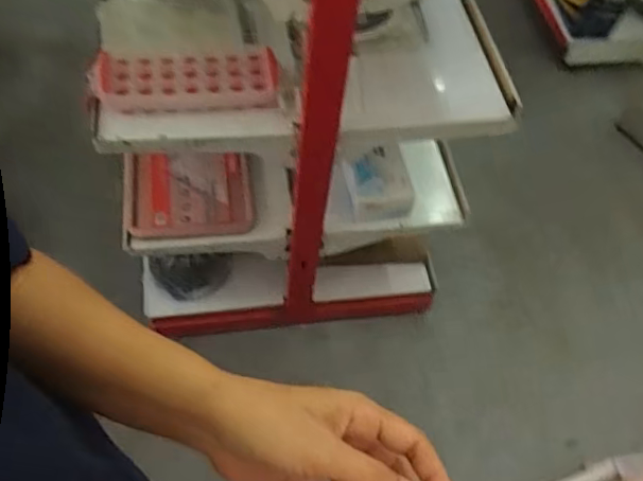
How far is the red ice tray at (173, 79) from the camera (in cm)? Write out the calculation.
Endpoints: (90, 84), (277, 80)
Real size ≈ 29.8 cm
Apparent size = √((277 - 90)² + (84 - 80)²) = 187 px
Focal length ≈ 620 px
Depth = focal length × real size / apparent size = 620 × 29.8 / 187 = 98.8 cm
